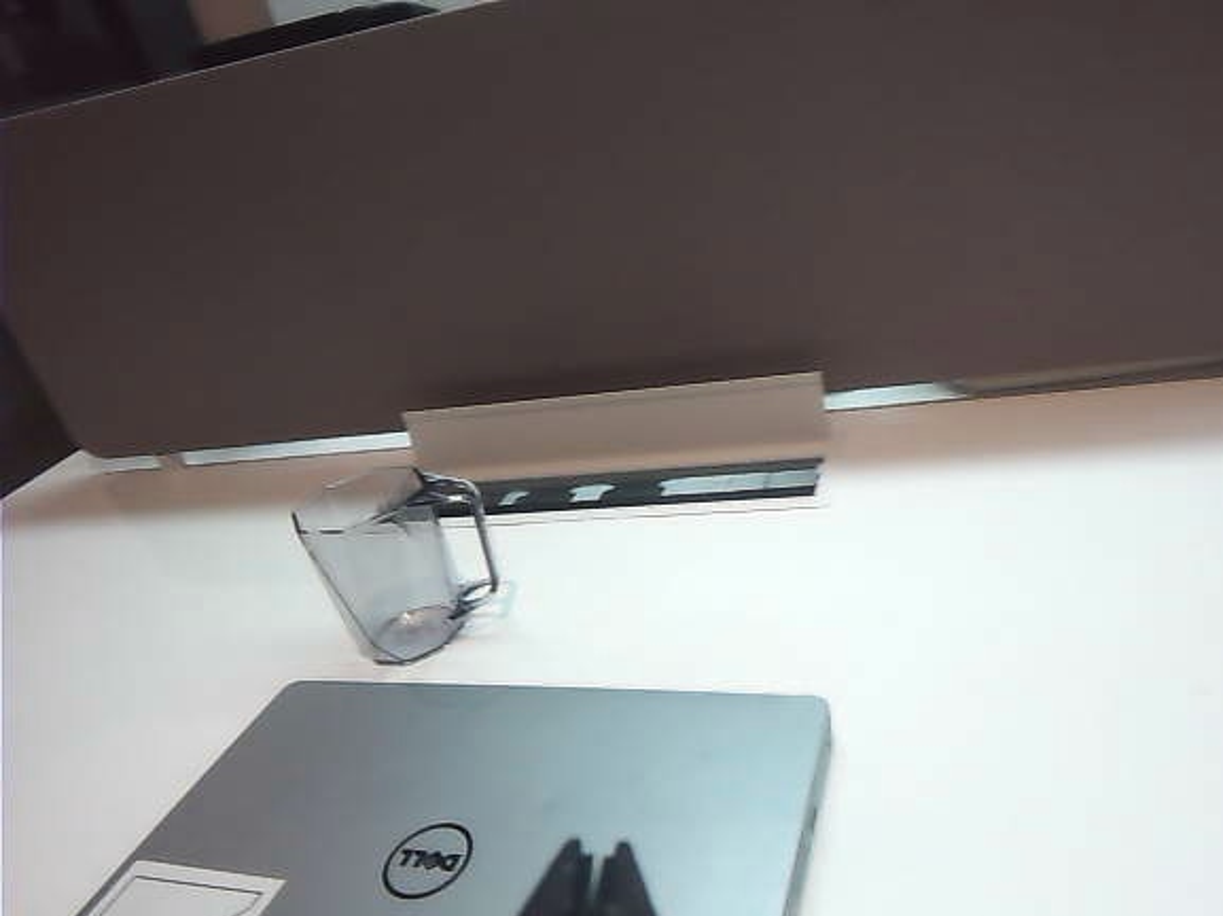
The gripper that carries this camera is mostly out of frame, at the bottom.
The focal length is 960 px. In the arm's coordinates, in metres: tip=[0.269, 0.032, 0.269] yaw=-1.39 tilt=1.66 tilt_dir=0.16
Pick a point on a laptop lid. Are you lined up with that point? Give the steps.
Laptop lid: at (530, 785)
Where the gripper would land, going straight down: below the image
Gap right in the image ~ -0.115 m
Gap up in the image ~ 0.276 m
Image right, in the arm's axes = (cos(yaw), sin(yaw)) = (cos(-1.39), sin(-1.39)) = (0.180, -0.984)
Image up, in the arm's axes = (-sin(yaw), cos(yaw)) = (0.984, 0.180)
Move = gap right * image right + gap up * image up = -0.115 * (0.180, -0.984) + 0.276 * (0.984, 0.180) = (0.251, 0.163) m
New position = tip + move = (0.269, 0.032) + (0.251, 0.163) = (0.520, 0.195) m
Distance to move = sqrt(0.251**2 + 0.163**2) = 0.299 m
Lined up (within 0.02 m)? 0.299 >= 0.02, so no
